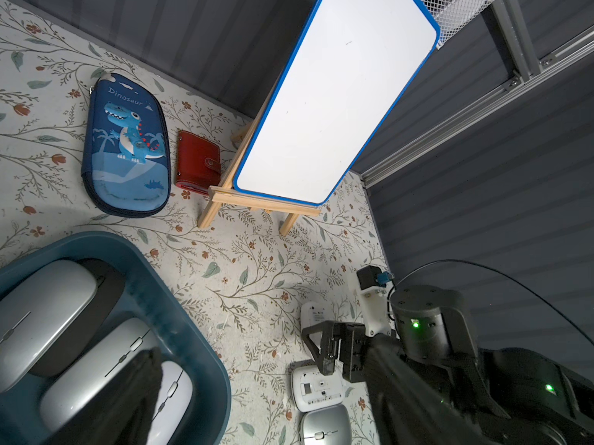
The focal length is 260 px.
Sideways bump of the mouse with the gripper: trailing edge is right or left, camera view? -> Right
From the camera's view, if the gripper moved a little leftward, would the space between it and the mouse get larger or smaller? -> Smaller
